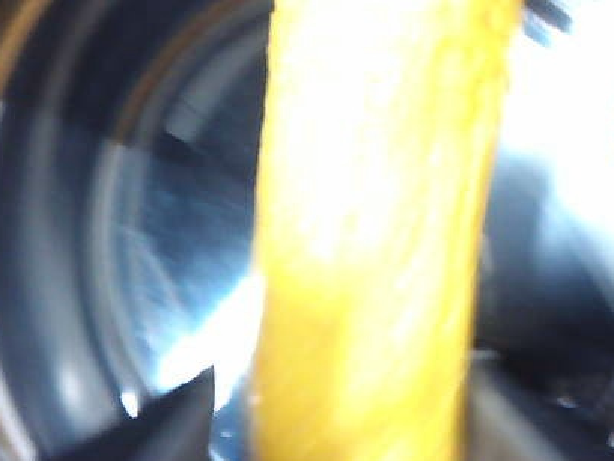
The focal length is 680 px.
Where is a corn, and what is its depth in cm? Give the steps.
Pixel: (378, 201)
Edges: (256, 191), (483, 216)
Size in pixels = sqrt((483 - 256)**2 + (216 - 191)**2) = 228 px
Actual size ~ 3.8 cm
Depth = focal length * actual size / size in pixels = 680 * 3.8 / 228 = 11.3 cm
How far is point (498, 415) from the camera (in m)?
0.112
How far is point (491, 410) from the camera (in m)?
0.114
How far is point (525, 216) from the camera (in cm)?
16.4
